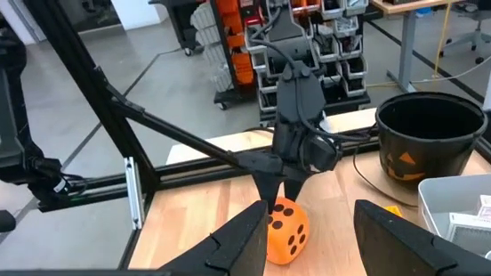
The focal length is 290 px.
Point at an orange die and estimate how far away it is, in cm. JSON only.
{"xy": [287, 228], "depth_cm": 43.4}
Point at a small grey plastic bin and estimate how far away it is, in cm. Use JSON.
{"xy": [450, 194], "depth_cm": 46.4}
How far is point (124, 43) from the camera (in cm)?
484.5
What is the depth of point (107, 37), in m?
5.164
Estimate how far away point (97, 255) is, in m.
1.574
